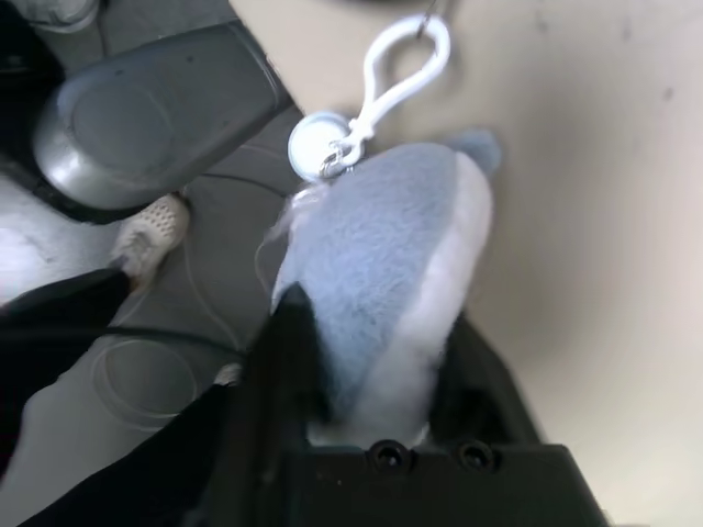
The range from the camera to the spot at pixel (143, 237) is 0.744 m.
